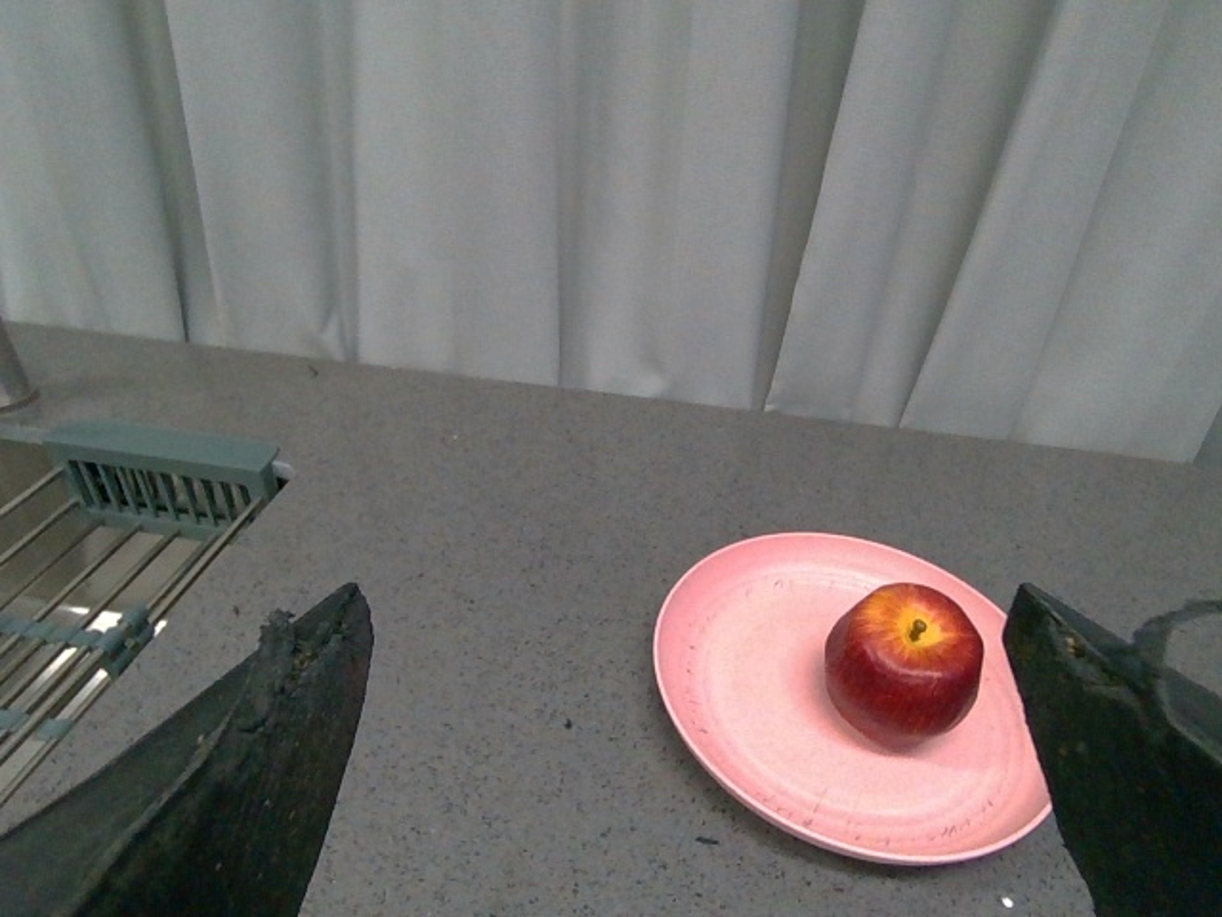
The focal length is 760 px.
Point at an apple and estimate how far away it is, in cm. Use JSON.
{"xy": [905, 650], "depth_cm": 38.0}
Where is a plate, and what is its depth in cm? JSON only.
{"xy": [749, 616], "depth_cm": 48.8}
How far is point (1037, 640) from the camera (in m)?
0.092
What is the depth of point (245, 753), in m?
0.070
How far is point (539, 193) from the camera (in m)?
0.647
